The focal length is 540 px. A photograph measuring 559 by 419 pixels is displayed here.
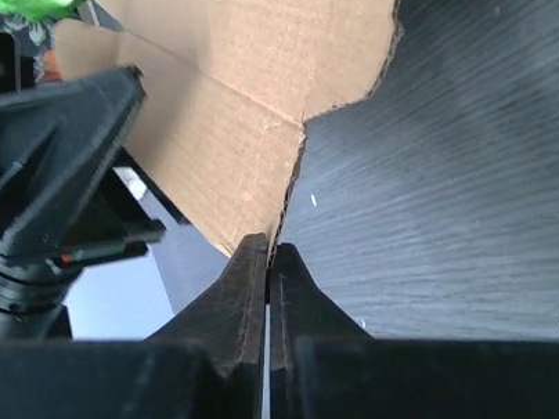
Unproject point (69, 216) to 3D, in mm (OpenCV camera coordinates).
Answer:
(-78, 2, 200)

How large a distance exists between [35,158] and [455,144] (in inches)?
5.80

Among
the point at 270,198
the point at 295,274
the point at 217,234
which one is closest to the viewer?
the point at 295,274

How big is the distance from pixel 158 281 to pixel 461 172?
2.440 feet

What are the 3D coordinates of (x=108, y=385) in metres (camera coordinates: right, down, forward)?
(-0.010, 0.011, 0.033)

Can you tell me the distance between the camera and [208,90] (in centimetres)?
17.7

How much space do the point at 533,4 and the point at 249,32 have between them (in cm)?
7.7

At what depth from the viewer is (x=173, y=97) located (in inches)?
7.73

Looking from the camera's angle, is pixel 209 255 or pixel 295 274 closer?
pixel 295 274

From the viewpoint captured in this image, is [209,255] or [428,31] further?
[209,255]

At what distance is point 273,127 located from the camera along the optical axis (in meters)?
0.150

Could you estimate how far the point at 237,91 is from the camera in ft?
0.539

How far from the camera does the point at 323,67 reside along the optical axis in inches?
5.22

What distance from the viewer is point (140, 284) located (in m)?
0.845

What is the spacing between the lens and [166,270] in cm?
71.6

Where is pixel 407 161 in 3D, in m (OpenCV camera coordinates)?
(0.043, -0.017, 0.184)

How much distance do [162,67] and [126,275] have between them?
2.242ft

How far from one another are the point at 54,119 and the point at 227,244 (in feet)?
0.272

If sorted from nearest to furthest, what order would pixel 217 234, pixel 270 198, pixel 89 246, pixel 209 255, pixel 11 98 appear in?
1. pixel 270 198
2. pixel 217 234
3. pixel 11 98
4. pixel 89 246
5. pixel 209 255

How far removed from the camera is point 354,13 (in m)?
0.122

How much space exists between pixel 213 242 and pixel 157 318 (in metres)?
0.713

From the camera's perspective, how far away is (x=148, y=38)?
0.209 m

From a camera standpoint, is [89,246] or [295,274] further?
[89,246]
